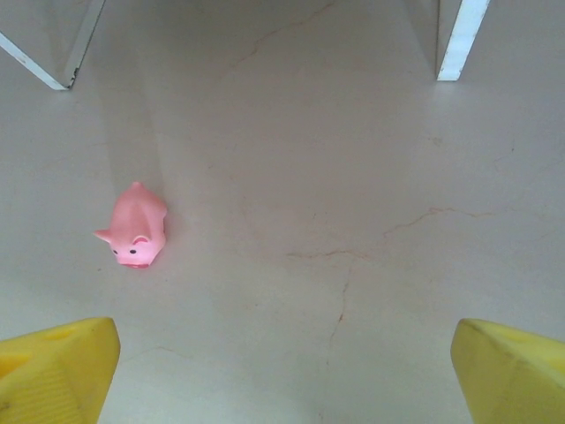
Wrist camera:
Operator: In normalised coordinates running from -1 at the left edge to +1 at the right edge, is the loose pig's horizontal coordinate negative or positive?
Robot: negative
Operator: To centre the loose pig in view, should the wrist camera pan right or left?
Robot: left
